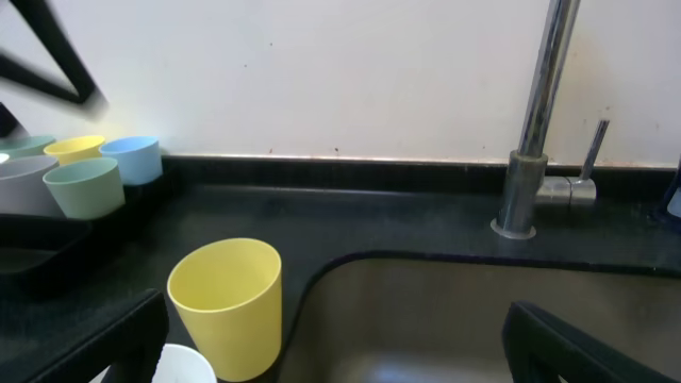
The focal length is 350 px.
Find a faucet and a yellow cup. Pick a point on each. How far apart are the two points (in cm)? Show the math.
Faucet: at (530, 189), depth ≈ 38.2 cm
Yellow cup: at (226, 278), depth ≈ 27.0 cm
Offset across the image ≈ 30.7 cm
Depth offset = 38.2 - 27.0 = 11.2 cm
Straight-line distance = √(offset across the image² + depth offset²) = √(30.7² + 11.2²) = 32.7 cm
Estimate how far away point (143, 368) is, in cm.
8.7
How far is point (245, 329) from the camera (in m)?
0.221
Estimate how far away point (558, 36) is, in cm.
34.2
